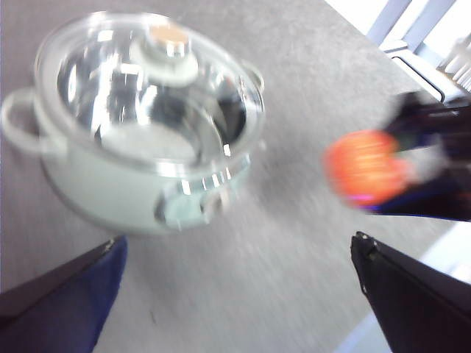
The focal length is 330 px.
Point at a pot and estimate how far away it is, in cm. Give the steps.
Position in the image: (110, 176)
Endpoints: (36, 58), (237, 185)
Apparent span = √((237 − 36)² + (185 − 58)²) = 238 px
Actual span ≈ 23.7 cm
Depth = focal length × actual span ÷ apparent span = 330 × 23.7 ÷ 238 = 32.9 cm
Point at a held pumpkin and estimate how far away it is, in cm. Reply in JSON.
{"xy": [366, 168], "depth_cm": 28.4}
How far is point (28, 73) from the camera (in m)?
0.506
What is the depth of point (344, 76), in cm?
80.6
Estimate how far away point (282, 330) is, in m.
0.392
